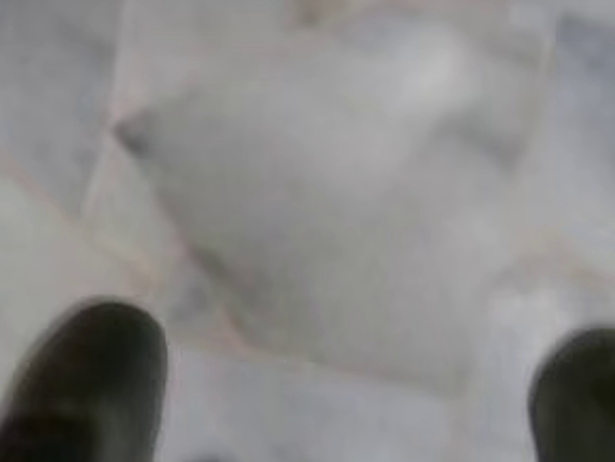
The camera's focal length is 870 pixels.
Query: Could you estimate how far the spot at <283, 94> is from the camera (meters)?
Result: The depth is 0.711 m.
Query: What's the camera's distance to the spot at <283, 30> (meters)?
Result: Somewhere near 0.727 m.
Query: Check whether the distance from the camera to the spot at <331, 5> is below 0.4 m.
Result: no
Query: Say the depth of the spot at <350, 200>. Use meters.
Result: Estimated at 0.689 m.
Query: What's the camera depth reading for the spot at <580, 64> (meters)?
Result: 0.738 m from the camera.
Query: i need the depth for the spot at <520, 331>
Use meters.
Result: About 0.667 m.
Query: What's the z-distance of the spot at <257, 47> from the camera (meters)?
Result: 0.721 m, roughly.
